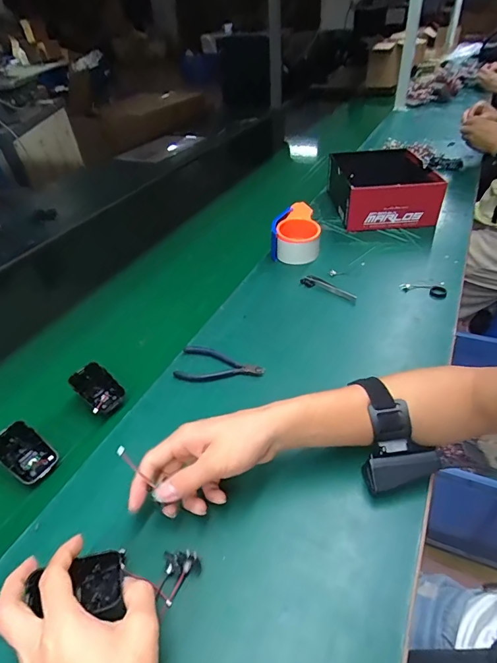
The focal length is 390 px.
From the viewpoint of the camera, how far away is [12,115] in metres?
1.853

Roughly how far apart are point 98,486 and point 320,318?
379mm

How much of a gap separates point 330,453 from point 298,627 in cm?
15.3

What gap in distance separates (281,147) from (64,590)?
1847mm

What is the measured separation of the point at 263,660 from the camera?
0.970ft

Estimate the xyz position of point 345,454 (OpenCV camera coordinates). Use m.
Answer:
(0.101, 0.128, 0.406)

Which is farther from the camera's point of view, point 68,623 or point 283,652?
point 283,652

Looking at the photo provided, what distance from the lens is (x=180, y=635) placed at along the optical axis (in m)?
0.312

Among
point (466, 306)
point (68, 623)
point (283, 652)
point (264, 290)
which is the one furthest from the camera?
point (466, 306)

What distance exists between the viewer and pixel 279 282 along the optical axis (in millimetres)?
657

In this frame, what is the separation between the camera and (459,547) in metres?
0.982

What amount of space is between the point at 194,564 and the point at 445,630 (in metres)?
0.284

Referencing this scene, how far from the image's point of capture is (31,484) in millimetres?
419

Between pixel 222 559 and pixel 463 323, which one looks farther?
pixel 463 323

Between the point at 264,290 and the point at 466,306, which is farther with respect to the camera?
the point at 466,306

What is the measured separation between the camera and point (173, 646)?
0.306 metres

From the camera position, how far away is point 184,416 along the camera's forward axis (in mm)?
491

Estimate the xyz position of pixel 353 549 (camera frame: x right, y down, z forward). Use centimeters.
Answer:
(9.5, 19.6, 35.1)

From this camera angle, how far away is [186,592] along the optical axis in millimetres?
335

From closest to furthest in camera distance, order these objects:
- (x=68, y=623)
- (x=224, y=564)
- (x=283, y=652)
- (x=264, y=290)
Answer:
(x=68, y=623)
(x=283, y=652)
(x=224, y=564)
(x=264, y=290)

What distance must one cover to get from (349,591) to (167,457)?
7.54 inches

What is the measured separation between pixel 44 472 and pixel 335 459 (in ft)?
1.033

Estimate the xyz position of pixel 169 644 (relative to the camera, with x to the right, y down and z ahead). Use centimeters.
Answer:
(-6.3, 24.6, 30.8)
